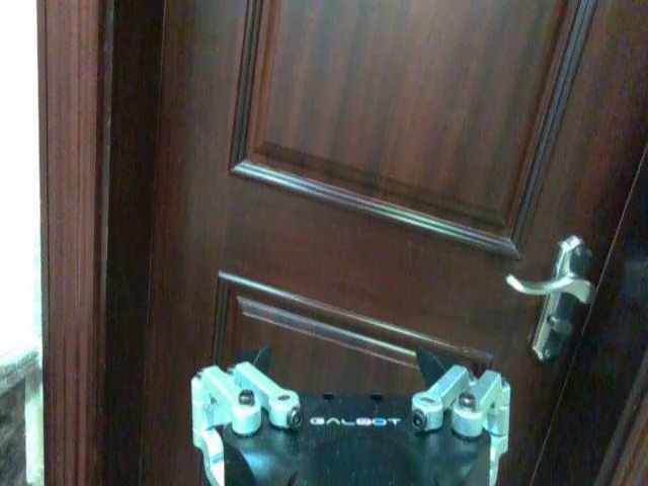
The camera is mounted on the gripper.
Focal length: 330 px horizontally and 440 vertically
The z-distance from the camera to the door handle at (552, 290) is 43.7 cm.
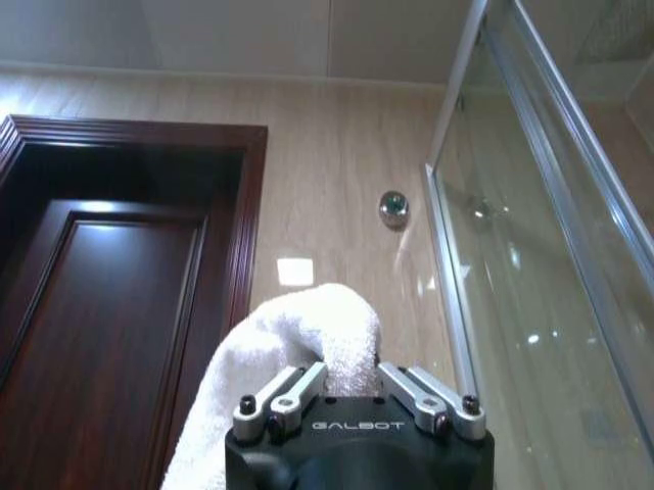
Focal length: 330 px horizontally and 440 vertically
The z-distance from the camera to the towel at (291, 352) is 20.7 cm.
